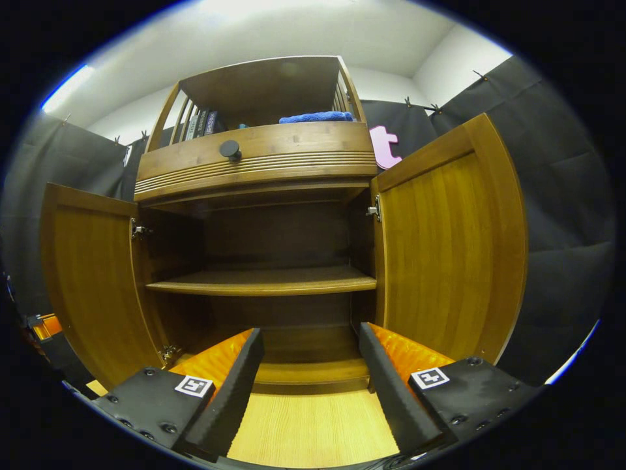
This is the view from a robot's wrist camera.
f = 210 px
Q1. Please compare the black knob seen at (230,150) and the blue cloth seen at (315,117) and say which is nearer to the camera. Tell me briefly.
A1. The black knob is nearer.

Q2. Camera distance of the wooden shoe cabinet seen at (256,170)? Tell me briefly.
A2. Maybe 40.0 cm.

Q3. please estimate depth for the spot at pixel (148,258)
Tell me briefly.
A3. Close to 43.9 cm.

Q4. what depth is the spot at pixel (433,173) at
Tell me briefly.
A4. Around 22.4 cm.

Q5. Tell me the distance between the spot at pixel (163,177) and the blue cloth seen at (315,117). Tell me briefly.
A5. They're about 40.6 cm apart.

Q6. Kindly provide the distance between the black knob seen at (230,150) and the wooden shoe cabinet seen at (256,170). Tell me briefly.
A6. I get 7.3 cm.

